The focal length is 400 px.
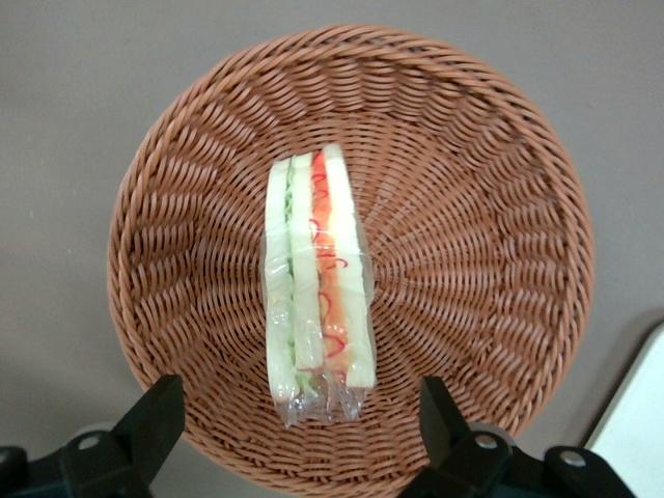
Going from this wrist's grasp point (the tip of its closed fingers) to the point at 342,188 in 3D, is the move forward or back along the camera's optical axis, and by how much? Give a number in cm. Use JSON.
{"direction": "forward", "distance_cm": 6.3}

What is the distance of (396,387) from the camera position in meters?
0.297

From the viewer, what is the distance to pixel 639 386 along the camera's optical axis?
0.310 meters

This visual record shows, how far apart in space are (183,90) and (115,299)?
0.146 metres

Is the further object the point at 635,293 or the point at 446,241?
the point at 635,293

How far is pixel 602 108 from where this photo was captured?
279 millimetres

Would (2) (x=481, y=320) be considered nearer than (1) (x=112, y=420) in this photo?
Yes

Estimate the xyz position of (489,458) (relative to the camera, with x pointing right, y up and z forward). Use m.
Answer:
(0.038, -0.050, 0.098)

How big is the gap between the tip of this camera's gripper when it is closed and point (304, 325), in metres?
0.028

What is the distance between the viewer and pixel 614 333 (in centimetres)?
30.6

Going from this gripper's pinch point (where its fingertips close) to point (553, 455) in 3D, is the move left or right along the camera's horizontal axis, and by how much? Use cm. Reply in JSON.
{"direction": "right", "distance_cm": 6.5}

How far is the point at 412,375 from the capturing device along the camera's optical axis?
29.6cm

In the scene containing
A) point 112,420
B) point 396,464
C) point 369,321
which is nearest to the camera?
point 369,321

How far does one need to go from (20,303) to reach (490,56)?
383 mm

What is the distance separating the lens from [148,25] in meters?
0.269

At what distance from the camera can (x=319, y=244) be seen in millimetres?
207

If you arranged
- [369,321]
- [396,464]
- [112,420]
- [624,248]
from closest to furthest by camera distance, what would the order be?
[369,321] < [396,464] < [624,248] < [112,420]

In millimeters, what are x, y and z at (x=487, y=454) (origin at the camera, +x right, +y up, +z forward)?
(38, -49, 99)

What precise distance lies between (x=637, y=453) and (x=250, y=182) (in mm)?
368

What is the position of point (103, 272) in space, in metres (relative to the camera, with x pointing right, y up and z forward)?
(-0.171, -0.013, 0.296)

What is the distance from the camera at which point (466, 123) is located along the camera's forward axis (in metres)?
0.245

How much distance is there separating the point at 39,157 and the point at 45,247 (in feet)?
0.212

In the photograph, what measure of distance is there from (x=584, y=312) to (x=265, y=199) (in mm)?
214

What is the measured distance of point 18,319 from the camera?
30.1 centimetres

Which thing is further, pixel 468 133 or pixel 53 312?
pixel 53 312

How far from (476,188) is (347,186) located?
0.102 m

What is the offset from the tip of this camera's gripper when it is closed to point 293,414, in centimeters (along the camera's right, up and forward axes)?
(-0.6, -1.7, 1.1)
